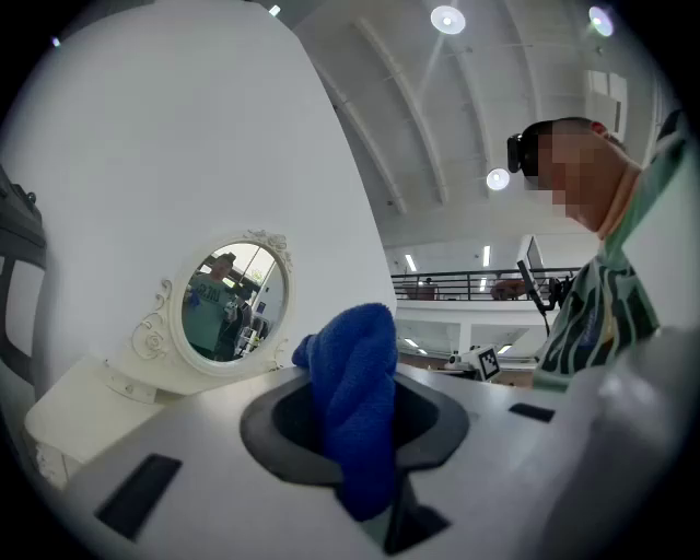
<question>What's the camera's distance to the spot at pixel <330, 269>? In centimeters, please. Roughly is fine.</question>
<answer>116</answer>
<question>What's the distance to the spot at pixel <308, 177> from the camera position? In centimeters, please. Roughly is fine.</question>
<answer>101</answer>
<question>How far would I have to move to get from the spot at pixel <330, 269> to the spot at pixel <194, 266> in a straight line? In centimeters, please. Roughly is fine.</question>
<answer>81</answer>
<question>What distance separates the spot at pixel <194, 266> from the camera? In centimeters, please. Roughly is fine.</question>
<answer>49</answer>
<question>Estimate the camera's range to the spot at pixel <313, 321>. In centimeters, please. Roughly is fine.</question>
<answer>99</answer>
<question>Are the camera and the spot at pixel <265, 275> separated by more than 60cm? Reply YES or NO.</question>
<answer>YES.</answer>
